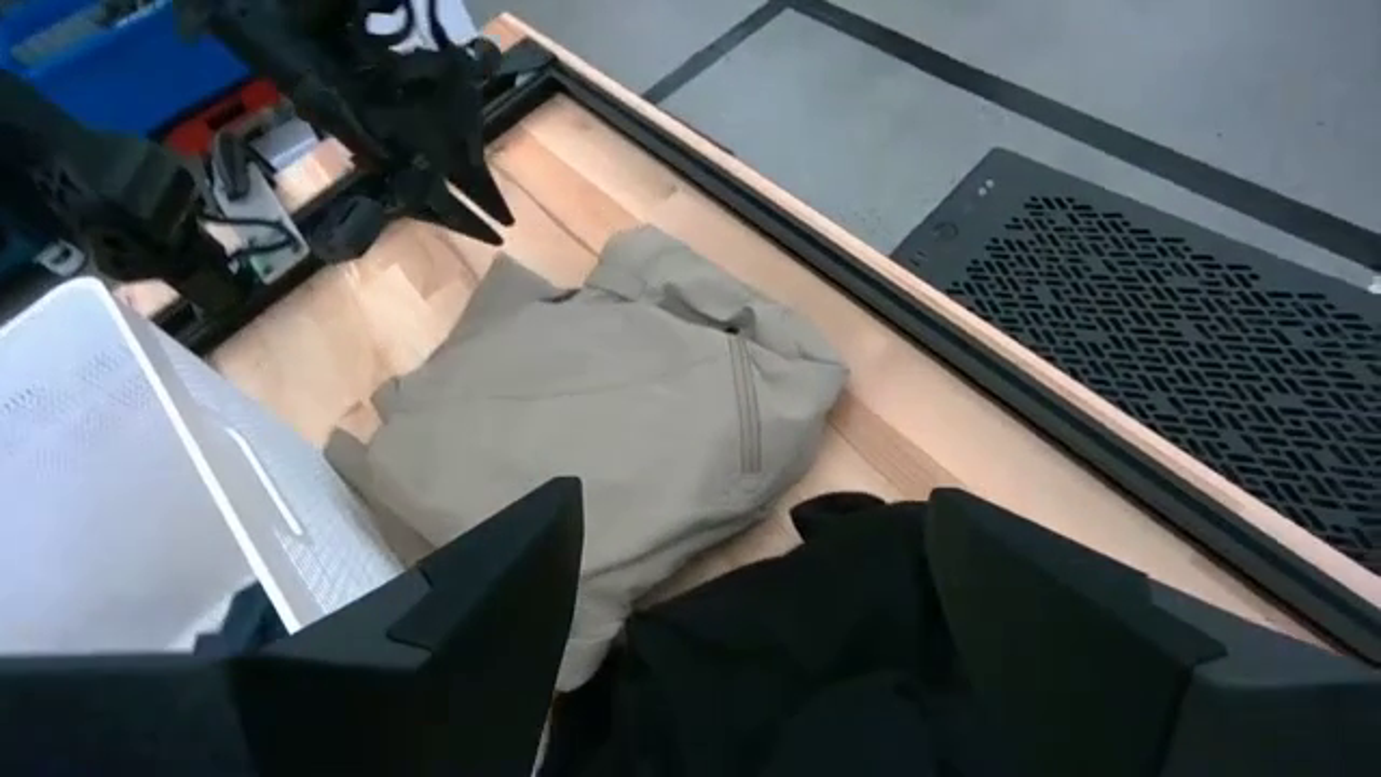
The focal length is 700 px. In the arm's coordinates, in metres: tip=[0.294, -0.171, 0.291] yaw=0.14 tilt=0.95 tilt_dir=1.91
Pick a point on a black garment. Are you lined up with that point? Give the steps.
Black garment: pixel (784, 676)
Spot straight below the gripper: (861, 709)
Error right in the image: about -0.030 m
Error up in the image: about 0.014 m
Image right, in the arm's axes = (cos(yaw), sin(yaw)) = (cos(0.14), sin(0.14)) = (0.990, 0.140)
Image up, in the arm's axes = (-sin(yaw), cos(yaw)) = (-0.140, 0.990)
Move = error right * image right + error up * image up = -0.030 * (0.990, 0.140) + 0.014 * (-0.140, 0.990) = (-0.032, 0.010) m
New position = tip + move = (0.294, -0.171) + (-0.032, 0.010) = (0.262, -0.161) m
Distance to move = sqrt((-0.032)^2 + 0.010^2) = 0.034 m
Lined up (within 0.02 m)? 0.034 >= 0.02, so no
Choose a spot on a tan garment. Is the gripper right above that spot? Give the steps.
Tan garment: pixel (644, 380)
Spot straight below the gripper: (861, 709)
Error right in the image: about -0.108 m
Error up in the image: about 0.192 m
Image right, in the arm's axes = (cos(yaw), sin(yaw)) = (cos(0.14), sin(0.14)) = (0.990, 0.140)
Image up, in the arm's axes = (-sin(yaw), cos(yaw)) = (-0.140, 0.990)
Move = error right * image right + error up * image up = -0.108 * (0.990, 0.140) + 0.192 * (-0.140, 0.990) = (-0.134, 0.175) m
New position = tip + move = (0.294, -0.171) + (-0.134, 0.175) = (0.160, 0.004) m
Distance to move = sqrt((-0.134)^2 + 0.175^2) = 0.220 m
Lined up (within 0.02 m)? 0.220 >= 0.02, so no
